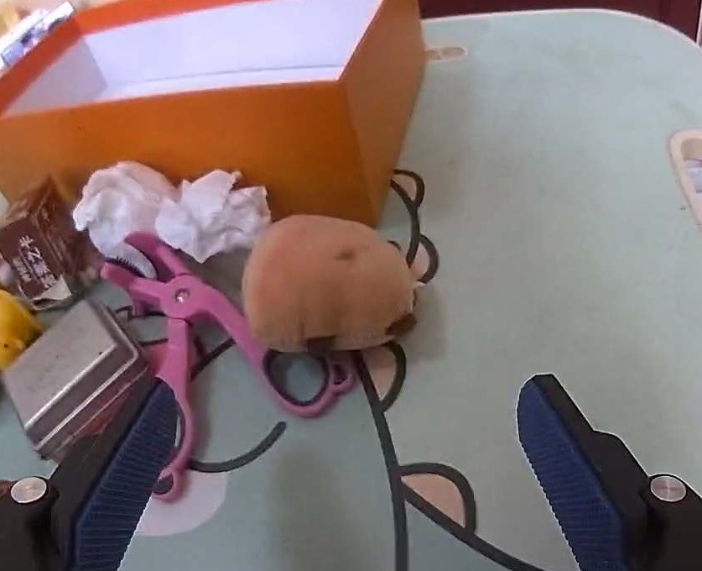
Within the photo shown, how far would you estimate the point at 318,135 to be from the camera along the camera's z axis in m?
0.17

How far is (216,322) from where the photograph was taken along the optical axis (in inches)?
6.91

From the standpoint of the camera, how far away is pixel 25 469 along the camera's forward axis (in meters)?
0.16

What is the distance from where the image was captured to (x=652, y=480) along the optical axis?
75 millimetres

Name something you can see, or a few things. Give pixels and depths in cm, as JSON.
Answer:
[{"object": "brown plush toy", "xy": [325, 290], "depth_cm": 15.0}]

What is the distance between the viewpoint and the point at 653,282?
0.536 ft

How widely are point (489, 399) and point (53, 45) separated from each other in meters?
0.34

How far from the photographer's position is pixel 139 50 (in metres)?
0.30

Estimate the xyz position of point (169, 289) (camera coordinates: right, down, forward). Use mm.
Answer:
(-65, 2, 178)

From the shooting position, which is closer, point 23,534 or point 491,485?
point 23,534

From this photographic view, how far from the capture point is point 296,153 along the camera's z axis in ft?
0.57

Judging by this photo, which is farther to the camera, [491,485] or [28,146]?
[28,146]

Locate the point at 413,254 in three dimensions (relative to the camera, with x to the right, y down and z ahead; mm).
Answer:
(24, -12, 194)

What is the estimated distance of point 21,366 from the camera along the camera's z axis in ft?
0.55

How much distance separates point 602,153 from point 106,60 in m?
0.32

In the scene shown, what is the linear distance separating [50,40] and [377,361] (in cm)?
30.5

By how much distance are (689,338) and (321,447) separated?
12.7 cm
